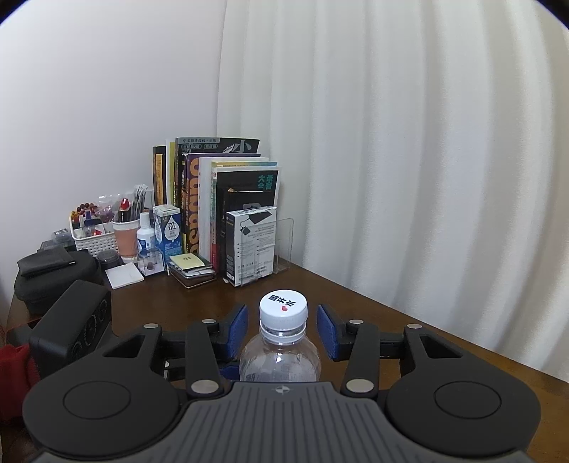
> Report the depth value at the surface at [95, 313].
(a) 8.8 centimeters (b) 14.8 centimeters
b
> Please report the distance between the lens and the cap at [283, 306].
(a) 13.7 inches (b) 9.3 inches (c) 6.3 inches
c
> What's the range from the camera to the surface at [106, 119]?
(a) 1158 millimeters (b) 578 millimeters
b
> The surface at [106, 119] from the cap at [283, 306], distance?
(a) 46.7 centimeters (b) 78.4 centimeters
b
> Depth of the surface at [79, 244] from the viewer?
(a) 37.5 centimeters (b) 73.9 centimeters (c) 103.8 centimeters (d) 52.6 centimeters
d
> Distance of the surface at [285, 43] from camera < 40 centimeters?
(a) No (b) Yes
a
